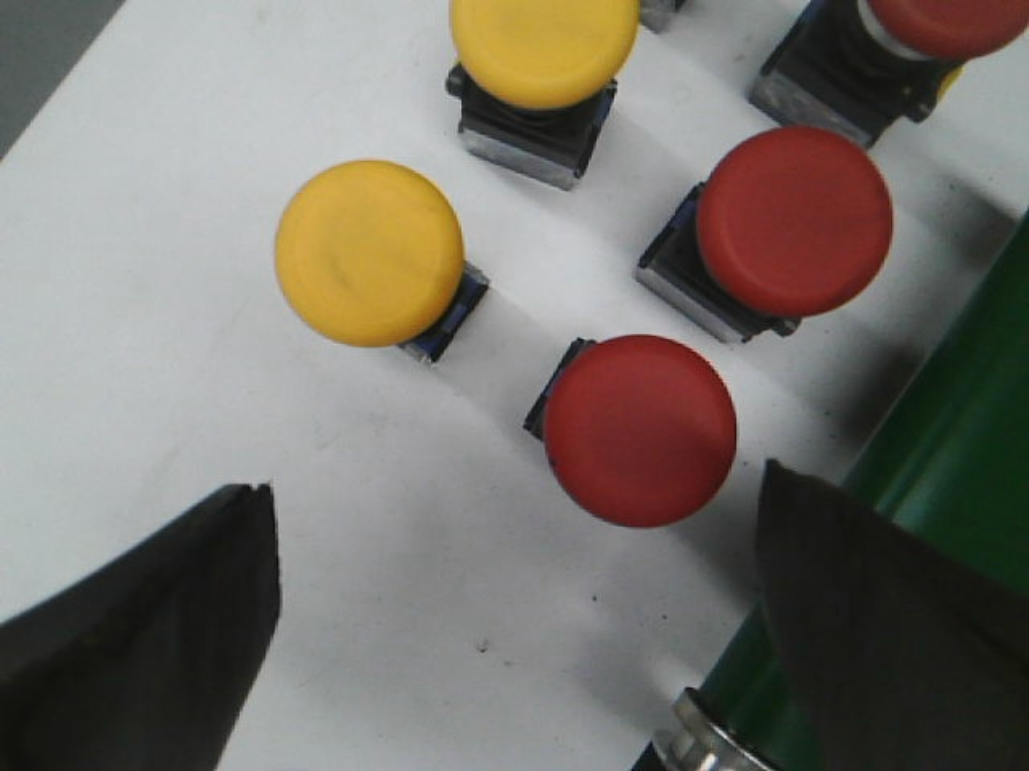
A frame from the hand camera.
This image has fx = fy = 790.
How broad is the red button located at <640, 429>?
About 3.9 centimetres.
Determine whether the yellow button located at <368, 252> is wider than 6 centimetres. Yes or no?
No.
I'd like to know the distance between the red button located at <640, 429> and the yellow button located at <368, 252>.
About 6.4 centimetres.
